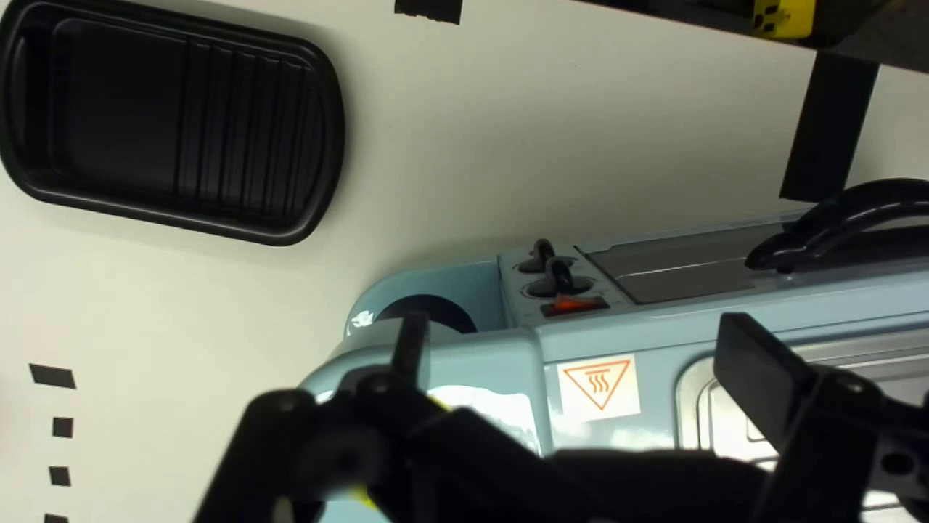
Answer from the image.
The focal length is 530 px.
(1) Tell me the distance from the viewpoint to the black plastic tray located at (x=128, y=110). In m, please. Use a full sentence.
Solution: The black plastic tray located at (x=128, y=110) appears at a camera distance of 0.416 m.
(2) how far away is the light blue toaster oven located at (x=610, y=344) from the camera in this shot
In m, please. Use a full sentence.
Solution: The picture puts the light blue toaster oven located at (x=610, y=344) at a depth of 0.242 m.
